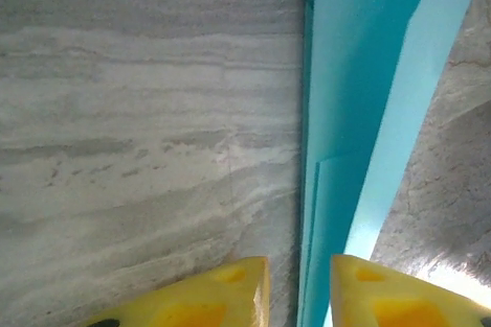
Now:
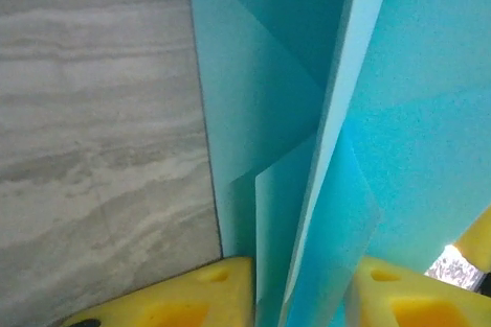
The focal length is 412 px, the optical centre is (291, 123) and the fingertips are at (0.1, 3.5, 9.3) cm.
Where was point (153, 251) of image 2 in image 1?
[256, 216]
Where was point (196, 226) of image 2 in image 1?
[286, 204]
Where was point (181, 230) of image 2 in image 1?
[276, 205]
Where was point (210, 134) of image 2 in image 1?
[305, 133]
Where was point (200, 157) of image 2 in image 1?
[295, 149]
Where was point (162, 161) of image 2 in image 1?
[272, 148]
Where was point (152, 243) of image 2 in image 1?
[256, 210]
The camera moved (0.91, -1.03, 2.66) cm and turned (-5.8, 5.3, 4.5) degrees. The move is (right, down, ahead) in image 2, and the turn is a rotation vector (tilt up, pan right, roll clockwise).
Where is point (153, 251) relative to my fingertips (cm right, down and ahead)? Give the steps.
Match in image 1: (256, 216)
Lens distortion: small
Without the rotation = (256, 216) rotated by (5.8, -5.3, -4.5) degrees = (224, 178)
Shift in y = 178 − 251 = -73 px
Pixels from centre = 178 − 123 = 55 px
Depth = (focal length × move down − pixels from centre × move ahead) / shift = (412 × (-1.03) − 55 × 2.66) / (-73) = (-424.36 − 146.3) / (-73) = -570.66 / (-73) = 7.8 cm
Right of the camera = (x − centre x) × depth / focal length = (153 − 291) × 7.8 / 412 = -2.6 cm
Down from the camera = (y − centre y) × depth / focal length = (251 − 123) × 7.8 / 412 = 2.4 cm
From the fingertips = (right, down, depth) − fingertips = (-2.6, 2.4, 7.8) − (0.1, 3.5, 9.3) = (-2.7, -1.1, -1.5) cm
Would closing now pinch that exact spot? maybe
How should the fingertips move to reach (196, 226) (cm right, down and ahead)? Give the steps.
Match in image 1: (286, 204)
Lens distortion: small
Without the rotation = (286, 204) rotated by (5.8, -5.3, -4.5) degrees = (253, 163)
Shift in y = 163 − 226 = -63 px
Pixels from centre = 163 − 123 = 40 px
Depth = (focal length × move down − pixels from centre × move ahead) / shift = (412 × (-1.03) − 40 × 2.66) / (-63) = (-424.36 − 106.4) / (-63) = -530.76 / (-63) = 8.4 cm
Right of the camera = (x − centre x) × depth / focal length = (196 − 291) × 8.4 / 412 = -1.9 cm
Down from the camera = (y − centre y) × depth / focal length = (226 − 123) × 8.4 / 412 = 2.1 cm
From the fingertips = (right, down, depth) − fingertips = (-1.9, 2.1, 8.4) − (0.1, 3.5, 9.3) = (-2.0, -1.4, -0.9) cm
Would closing now pinch that exact spot? maybe
